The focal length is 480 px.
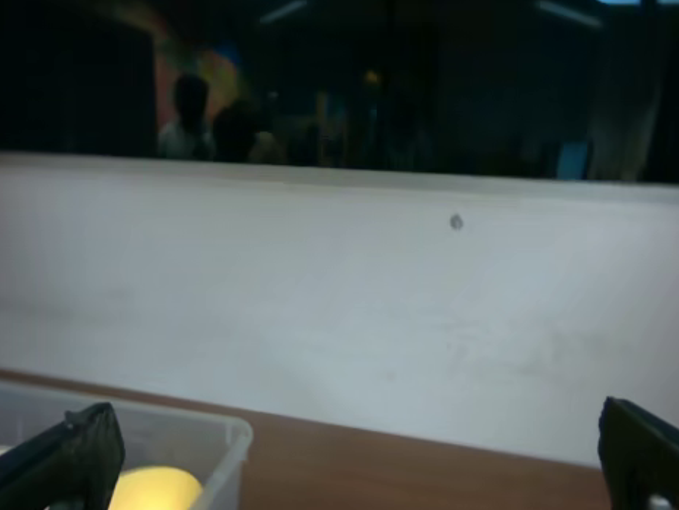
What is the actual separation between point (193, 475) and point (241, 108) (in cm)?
48.7

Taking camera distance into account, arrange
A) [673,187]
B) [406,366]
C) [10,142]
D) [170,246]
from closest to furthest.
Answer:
1. [673,187]
2. [406,366]
3. [170,246]
4. [10,142]

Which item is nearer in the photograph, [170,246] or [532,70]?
[532,70]

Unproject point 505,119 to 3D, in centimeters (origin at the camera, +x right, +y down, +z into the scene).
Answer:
(21.7, -17.6, 60.9)

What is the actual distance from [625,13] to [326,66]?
0.375 metres

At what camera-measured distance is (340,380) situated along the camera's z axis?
724mm

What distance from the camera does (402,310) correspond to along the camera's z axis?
67.8cm

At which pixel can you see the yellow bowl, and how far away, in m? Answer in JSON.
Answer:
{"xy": [149, 493], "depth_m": 0.510}

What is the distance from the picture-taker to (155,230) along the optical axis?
752 millimetres

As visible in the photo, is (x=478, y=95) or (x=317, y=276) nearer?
(x=478, y=95)

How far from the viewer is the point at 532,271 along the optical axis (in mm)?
624

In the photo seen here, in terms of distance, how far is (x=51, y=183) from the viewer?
0.781 meters

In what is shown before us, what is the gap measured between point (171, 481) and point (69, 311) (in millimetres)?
449

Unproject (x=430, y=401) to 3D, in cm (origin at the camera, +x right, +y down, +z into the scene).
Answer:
(13.4, 21.5, 69.6)

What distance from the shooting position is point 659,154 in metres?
0.573

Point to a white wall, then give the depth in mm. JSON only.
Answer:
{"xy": [354, 300], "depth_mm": 694}

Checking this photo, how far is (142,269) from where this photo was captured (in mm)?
772

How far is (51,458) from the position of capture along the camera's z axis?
2.94 inches

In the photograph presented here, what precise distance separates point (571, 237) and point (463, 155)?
17.5cm
